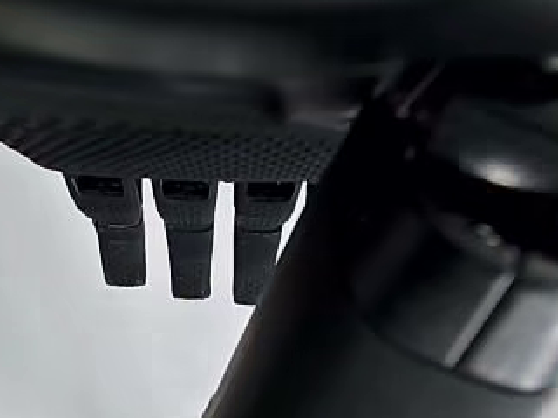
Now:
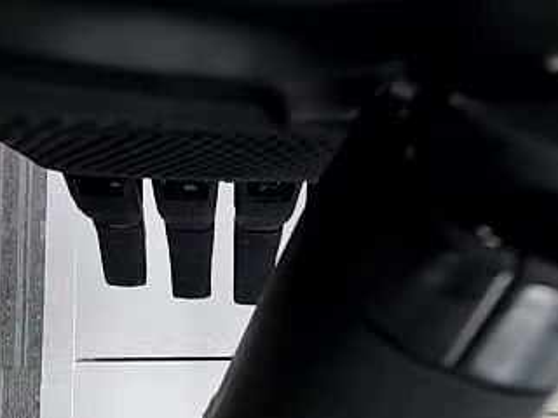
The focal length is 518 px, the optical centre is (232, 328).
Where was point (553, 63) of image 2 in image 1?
on the gripper
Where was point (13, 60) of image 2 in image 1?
on the gripper
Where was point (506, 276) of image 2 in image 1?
on the gripper
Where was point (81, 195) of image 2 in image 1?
on the gripper
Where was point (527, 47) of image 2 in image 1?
on the gripper
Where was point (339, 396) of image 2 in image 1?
on the gripper
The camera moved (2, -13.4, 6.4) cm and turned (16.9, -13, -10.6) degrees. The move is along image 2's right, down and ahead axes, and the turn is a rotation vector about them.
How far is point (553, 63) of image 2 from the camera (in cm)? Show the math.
In image 1: it moves with the camera, so can't triangulate
Estimated depth ≈ 4.5 cm
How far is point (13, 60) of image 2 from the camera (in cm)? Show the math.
In image 1: it moves with the camera, so can't triangulate
Estimated depth ≈ 4.6 cm
